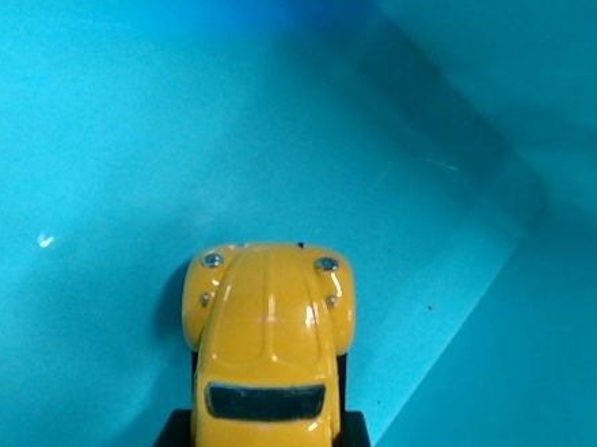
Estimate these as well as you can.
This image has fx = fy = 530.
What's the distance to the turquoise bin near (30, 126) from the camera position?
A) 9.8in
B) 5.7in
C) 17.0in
B
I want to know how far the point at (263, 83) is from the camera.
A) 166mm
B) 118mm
A
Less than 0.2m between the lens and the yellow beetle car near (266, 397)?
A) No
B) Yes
B
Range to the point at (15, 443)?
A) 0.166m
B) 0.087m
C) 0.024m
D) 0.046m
A
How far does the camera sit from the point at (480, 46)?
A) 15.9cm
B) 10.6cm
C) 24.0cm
A
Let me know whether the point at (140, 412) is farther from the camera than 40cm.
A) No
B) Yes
A
